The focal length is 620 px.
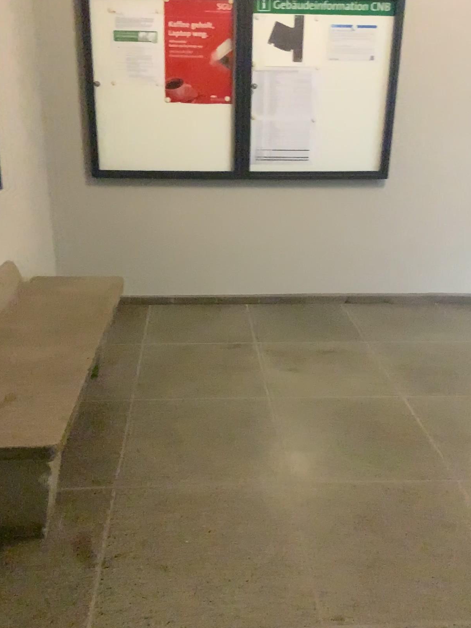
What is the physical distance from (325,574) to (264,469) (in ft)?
2.00

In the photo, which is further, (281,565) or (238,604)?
(281,565)

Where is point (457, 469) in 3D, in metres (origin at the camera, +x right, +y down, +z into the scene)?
(0.91, 0.63, 2.54)

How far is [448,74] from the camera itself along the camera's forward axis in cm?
394

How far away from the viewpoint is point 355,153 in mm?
4093

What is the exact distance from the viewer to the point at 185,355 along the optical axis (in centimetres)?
356

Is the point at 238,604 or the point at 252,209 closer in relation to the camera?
the point at 238,604

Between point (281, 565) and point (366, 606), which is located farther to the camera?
point (281, 565)

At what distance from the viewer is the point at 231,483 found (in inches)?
96.1

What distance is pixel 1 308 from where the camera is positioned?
2.84 meters

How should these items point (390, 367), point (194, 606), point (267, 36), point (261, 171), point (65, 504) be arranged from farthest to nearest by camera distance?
point (261, 171)
point (267, 36)
point (390, 367)
point (65, 504)
point (194, 606)

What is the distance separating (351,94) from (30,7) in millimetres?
2012

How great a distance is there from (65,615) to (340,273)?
10.1 ft

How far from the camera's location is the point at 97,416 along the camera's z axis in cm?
288

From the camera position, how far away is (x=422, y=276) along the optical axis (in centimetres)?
441

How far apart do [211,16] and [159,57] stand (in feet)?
1.31

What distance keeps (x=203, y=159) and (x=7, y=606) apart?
2927mm

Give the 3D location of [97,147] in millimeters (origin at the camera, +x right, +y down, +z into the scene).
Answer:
(-882, -1064, 3967)

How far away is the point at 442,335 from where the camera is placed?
152 inches

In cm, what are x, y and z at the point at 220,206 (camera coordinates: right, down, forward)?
(-10, -72, 415)

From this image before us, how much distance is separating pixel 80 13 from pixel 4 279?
5.95ft

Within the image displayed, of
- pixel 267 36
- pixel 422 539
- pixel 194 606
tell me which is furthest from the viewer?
pixel 267 36

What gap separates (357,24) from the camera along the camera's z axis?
381 cm
